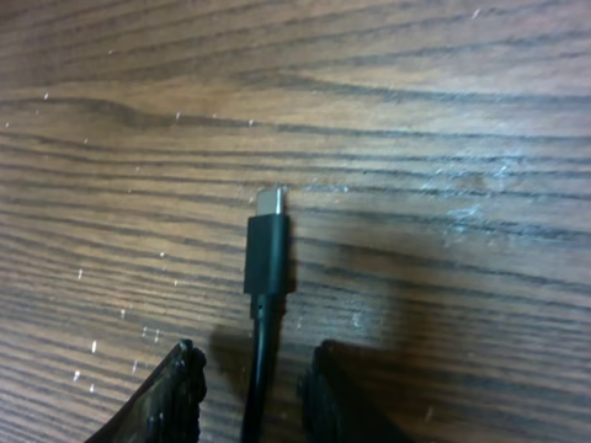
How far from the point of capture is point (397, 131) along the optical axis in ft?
0.342

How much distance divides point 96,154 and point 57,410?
83 millimetres

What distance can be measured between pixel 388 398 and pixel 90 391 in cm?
8.7

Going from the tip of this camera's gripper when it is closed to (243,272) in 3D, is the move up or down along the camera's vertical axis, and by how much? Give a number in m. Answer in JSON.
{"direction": "up", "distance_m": 0.020}

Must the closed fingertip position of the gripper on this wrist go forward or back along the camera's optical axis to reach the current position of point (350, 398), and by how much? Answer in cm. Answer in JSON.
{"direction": "back", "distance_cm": 2.5}

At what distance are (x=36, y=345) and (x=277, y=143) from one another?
102mm

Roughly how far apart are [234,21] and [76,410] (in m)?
0.129

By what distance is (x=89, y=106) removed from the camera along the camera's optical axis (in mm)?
130

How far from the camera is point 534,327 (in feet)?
0.302

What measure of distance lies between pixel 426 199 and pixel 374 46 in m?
0.044

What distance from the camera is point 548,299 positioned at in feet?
0.302

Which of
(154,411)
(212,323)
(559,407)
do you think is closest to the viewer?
(154,411)

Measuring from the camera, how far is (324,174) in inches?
4.23

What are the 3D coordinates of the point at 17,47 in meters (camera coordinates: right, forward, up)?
(-0.106, 0.142, 0.067)

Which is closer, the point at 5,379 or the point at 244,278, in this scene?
the point at 244,278

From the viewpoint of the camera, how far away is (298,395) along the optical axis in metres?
0.102

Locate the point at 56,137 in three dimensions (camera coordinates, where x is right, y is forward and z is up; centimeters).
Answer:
(-8.4, 13.2, 2.9)

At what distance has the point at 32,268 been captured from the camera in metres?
0.128

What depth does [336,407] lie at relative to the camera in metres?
0.073

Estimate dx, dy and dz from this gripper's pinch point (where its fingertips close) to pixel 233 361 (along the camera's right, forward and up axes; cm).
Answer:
(-0.8, 1.2, -0.3)

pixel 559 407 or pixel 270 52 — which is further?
pixel 270 52

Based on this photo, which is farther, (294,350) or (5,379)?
(5,379)

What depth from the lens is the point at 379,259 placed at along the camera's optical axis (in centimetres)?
10.1

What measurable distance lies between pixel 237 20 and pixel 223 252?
0.071 meters

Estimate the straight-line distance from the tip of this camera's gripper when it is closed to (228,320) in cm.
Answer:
1.9

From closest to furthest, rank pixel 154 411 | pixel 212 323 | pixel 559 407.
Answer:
pixel 154 411 → pixel 559 407 → pixel 212 323

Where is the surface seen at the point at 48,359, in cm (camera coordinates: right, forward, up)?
(-8.0, 12.2, -4.5)
